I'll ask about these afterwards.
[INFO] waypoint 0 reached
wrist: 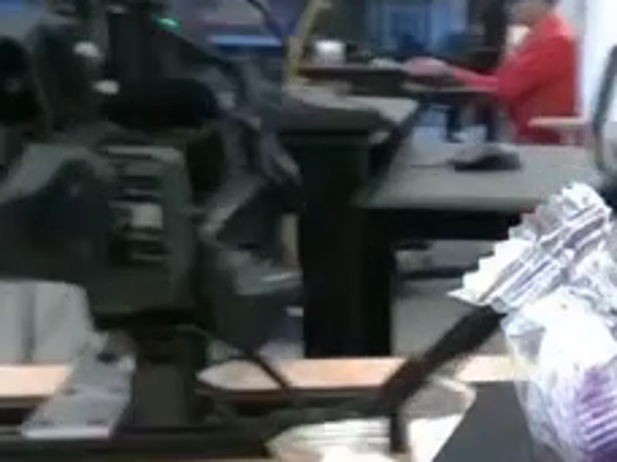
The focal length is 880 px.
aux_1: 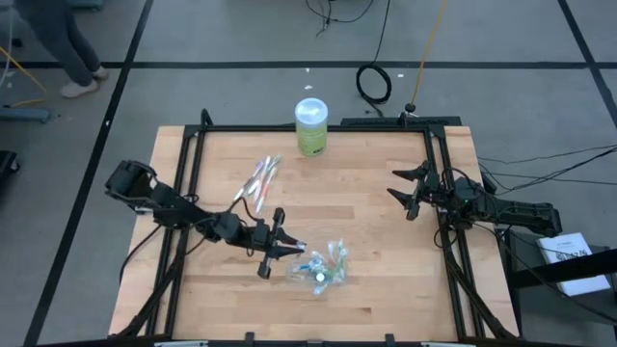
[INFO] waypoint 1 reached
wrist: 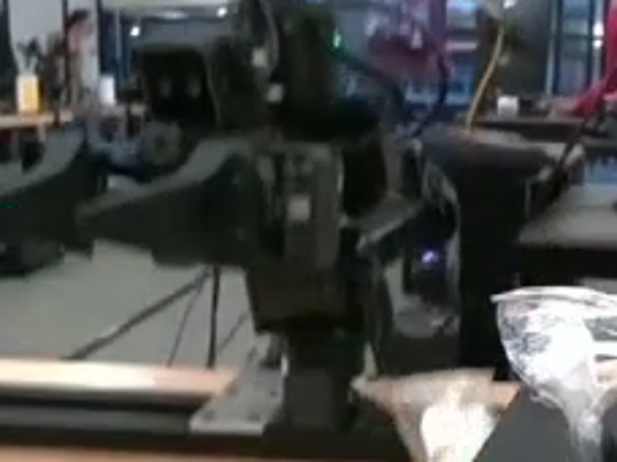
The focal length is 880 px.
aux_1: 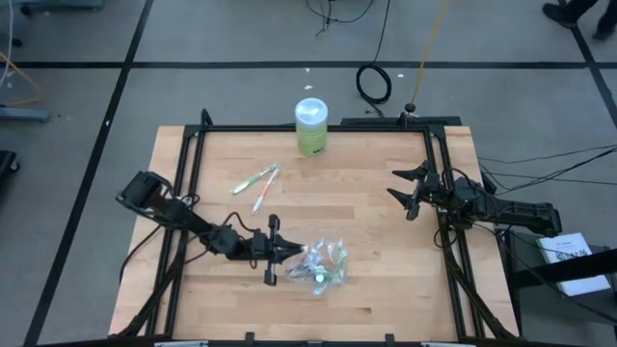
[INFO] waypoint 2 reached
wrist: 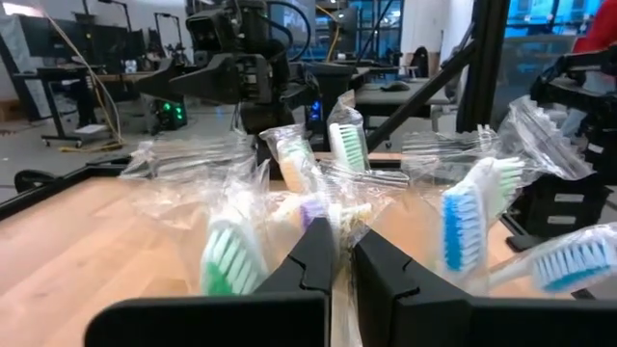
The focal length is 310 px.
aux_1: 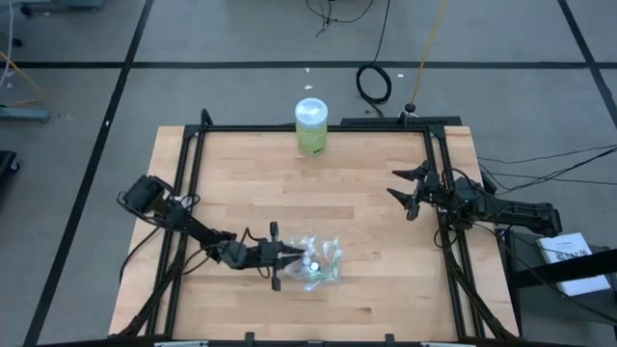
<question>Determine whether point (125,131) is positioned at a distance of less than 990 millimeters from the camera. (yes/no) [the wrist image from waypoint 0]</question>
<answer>yes</answer>
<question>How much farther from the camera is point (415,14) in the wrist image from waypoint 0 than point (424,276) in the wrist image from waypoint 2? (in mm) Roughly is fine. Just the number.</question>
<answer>4657</answer>
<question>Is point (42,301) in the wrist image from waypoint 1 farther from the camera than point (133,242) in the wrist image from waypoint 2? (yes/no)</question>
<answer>yes</answer>
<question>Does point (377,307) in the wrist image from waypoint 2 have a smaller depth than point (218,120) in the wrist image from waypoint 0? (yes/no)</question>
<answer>yes</answer>
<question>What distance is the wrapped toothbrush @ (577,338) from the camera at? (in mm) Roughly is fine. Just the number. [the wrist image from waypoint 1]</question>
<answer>109</answer>
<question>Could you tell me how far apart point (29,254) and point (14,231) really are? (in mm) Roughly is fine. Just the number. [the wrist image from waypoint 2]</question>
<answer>78</answer>
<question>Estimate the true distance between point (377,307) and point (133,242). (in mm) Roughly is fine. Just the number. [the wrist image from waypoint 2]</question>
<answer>384</answer>
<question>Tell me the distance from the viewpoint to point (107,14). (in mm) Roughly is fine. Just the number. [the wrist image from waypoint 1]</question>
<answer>5582</answer>
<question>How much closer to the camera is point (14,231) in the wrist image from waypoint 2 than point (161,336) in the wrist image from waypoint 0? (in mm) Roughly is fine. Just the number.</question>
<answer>192</answer>
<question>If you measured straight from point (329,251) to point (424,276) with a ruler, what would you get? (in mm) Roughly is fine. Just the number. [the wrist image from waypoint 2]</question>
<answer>25</answer>
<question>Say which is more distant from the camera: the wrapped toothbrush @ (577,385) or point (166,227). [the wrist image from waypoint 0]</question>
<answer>point (166,227)</answer>
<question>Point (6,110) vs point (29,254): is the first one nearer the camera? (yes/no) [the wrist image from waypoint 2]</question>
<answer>no</answer>
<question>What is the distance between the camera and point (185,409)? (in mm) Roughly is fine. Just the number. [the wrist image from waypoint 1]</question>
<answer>665</answer>
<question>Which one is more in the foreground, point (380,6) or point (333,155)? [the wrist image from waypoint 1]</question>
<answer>point (333,155)</answer>
